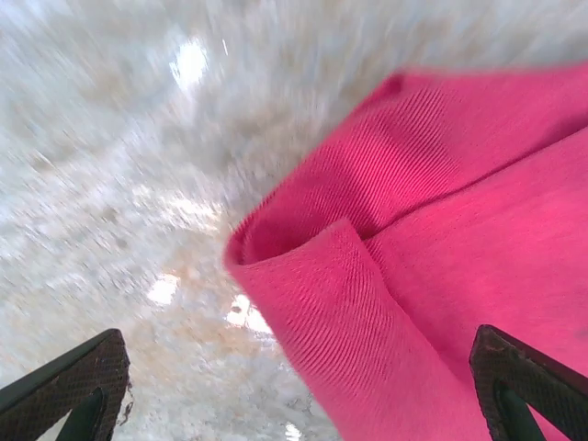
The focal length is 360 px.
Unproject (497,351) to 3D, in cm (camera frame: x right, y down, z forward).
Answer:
(4.7, 2.9, 8.2)

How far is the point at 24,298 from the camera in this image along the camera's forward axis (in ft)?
0.555

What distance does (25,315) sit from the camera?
0.172 m

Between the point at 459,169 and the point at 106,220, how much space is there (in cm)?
14.9

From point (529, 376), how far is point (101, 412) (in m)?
0.095

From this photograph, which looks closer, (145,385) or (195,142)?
(195,142)

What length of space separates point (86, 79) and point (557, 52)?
0.178 meters

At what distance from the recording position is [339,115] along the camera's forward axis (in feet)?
0.461

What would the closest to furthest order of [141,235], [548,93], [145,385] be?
[548,93] → [141,235] → [145,385]

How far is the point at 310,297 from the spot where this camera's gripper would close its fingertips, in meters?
0.031

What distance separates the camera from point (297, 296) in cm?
12.5

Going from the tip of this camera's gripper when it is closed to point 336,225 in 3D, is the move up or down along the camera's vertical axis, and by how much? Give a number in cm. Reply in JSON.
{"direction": "up", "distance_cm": 3.2}

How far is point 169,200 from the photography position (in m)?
0.153

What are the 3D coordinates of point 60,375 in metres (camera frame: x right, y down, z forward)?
(-0.046, 0.030, 0.070)

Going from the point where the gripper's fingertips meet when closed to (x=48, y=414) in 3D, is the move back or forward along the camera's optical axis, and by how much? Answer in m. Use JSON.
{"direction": "back", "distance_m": 0.028}

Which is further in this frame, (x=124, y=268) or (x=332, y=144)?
(x=124, y=268)

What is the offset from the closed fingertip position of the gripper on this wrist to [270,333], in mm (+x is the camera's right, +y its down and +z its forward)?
(-12, 19, 75)

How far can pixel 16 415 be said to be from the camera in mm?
60

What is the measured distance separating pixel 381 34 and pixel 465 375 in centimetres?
14.9

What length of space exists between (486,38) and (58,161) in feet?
0.575

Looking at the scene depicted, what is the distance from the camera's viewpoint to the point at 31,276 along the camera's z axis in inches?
6.52

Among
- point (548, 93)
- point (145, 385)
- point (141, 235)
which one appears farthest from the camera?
point (145, 385)

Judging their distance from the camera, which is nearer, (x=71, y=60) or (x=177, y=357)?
(x=71, y=60)

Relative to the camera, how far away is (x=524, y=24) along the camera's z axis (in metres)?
0.129

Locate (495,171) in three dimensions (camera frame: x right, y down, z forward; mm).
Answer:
(81, -21, 143)

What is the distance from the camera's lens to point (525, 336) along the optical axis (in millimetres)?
162
